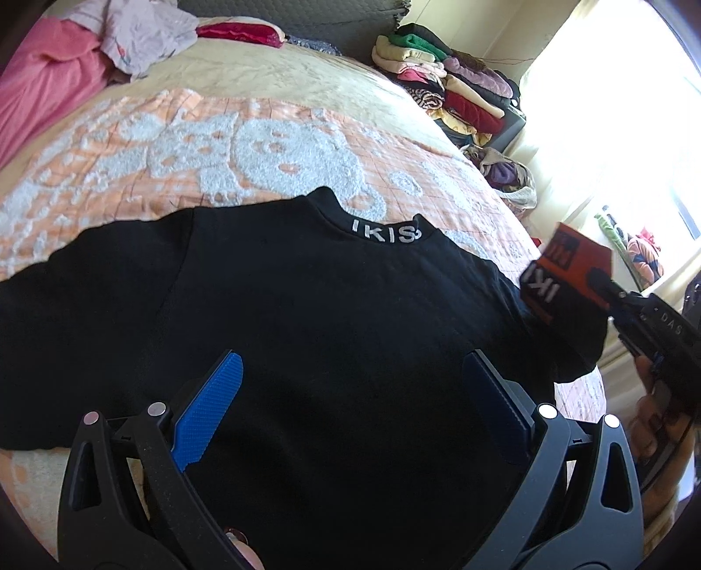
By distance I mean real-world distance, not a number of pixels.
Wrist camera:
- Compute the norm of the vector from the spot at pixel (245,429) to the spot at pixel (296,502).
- approximately 5.2cm
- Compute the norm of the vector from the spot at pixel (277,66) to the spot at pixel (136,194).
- approximately 74.5cm
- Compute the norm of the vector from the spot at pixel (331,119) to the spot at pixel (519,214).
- approximately 134.5cm
